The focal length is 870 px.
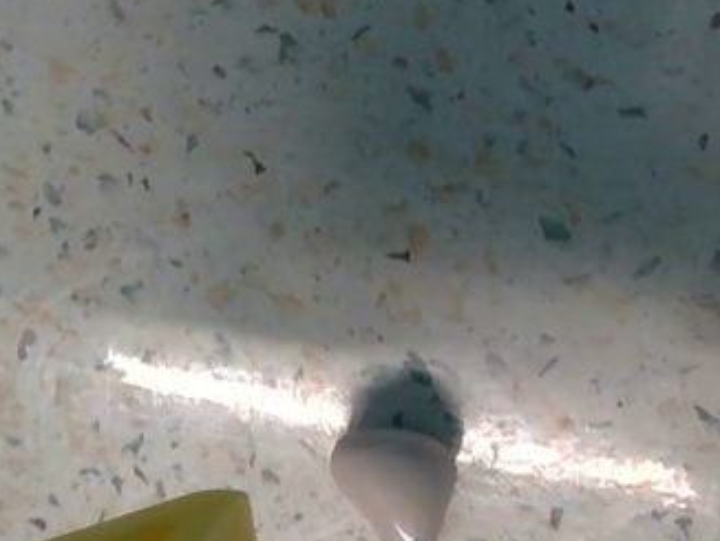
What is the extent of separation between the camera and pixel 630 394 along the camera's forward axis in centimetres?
11.2

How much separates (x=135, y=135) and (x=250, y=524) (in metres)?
0.05

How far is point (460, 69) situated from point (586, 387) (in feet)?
0.15

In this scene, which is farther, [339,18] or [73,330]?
[73,330]

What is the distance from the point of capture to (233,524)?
9.0cm

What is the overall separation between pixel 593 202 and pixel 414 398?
3.6 cm

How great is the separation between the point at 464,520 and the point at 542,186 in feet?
0.16

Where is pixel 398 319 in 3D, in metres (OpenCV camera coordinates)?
(0.005, 0.006, 0.115)

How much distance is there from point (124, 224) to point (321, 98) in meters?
0.03

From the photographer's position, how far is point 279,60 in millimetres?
106

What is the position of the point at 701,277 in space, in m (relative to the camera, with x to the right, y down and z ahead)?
(0.043, 0.001, 0.105)

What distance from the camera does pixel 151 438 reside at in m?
0.13

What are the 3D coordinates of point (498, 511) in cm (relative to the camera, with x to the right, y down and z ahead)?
(2.0, 3.4, 12.2)

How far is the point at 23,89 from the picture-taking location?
0.11 meters

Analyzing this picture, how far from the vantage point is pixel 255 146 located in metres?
0.11

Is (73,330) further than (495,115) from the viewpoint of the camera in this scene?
Yes

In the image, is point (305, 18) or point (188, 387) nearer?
point (305, 18)

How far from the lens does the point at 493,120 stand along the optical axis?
0.340ft

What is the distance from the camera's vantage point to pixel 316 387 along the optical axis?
0.396 feet

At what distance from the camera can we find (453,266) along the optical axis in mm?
111

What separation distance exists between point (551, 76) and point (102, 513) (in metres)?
0.09
